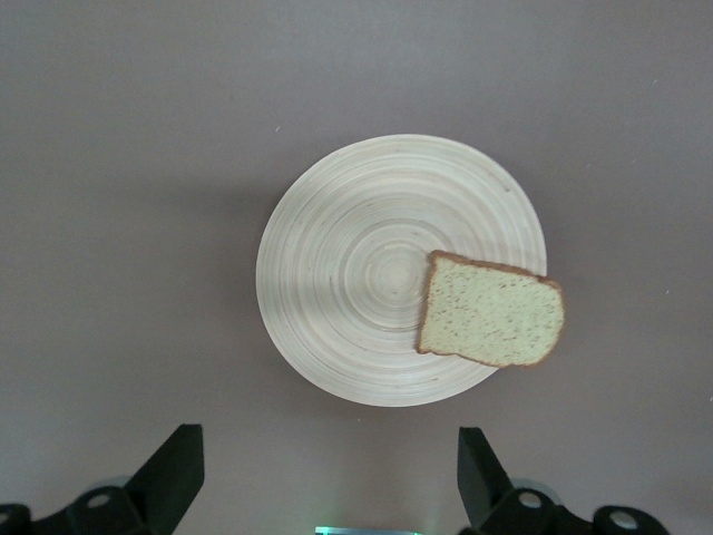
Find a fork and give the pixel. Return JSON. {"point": null}
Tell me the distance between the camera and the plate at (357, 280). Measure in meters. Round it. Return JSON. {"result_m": 0.47}
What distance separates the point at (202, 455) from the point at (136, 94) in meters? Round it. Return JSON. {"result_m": 0.38}
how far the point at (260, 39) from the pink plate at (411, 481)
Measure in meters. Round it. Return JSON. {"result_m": null}
